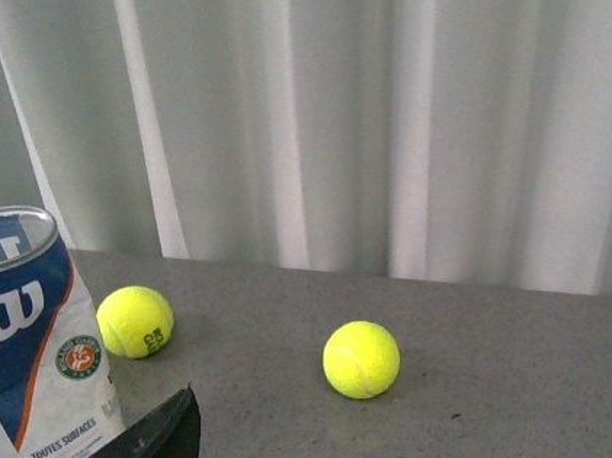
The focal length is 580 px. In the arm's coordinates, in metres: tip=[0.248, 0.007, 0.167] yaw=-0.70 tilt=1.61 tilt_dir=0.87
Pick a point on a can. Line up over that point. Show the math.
Can: at (21, 346)
Where the gripper would land: below the image
Error right in the image ≈ -0.202 m
Error up in the image ≈ 0.173 m
Image right, in the arm's axes = (cos(yaw), sin(yaw)) = (cos(-0.70), sin(-0.70)) = (0.765, -0.644)
Image up, in the arm's axes = (-sin(yaw), cos(yaw)) = (0.644, 0.765)
Move = error right × image right + error up × image up = -0.202 × (0.765, -0.644) + 0.173 × (0.644, 0.765) = (-0.043, 0.262) m
Goal = tip + move = (0.248, 0.007) + (-0.043, 0.262) = (0.205, 0.269) m
Distance to move = √((-0.043)² + 0.262²) = 0.266 m
Lined up before the move (within 0.02 m)? 0.266 ≥ 0.02, so no
